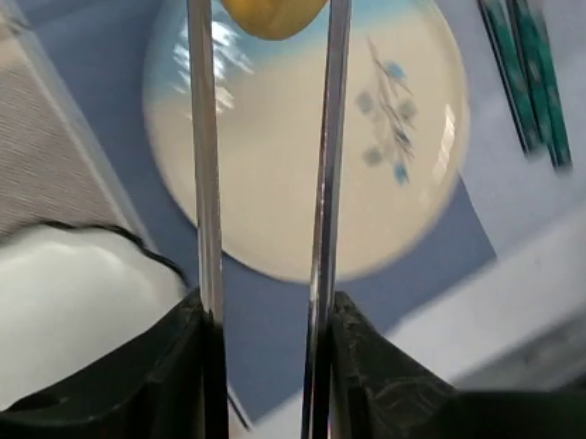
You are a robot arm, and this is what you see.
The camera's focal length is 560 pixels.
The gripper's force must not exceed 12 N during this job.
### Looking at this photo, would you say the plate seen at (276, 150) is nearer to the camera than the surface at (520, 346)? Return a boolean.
true

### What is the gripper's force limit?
The gripper's force limit is 12 N.

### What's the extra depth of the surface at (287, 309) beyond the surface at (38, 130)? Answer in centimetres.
approximately 6.2 centimetres

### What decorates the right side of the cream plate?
A sprig with blue and grey leaves or flowers

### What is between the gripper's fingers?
A rounded yellow-orange object is between the fingers, near their tips.

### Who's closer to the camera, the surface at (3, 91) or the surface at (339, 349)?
the surface at (339, 349)

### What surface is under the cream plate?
The plate sits on a flat, blue-grey surface.

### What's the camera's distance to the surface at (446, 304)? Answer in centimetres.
approximately 39.7 centimetres

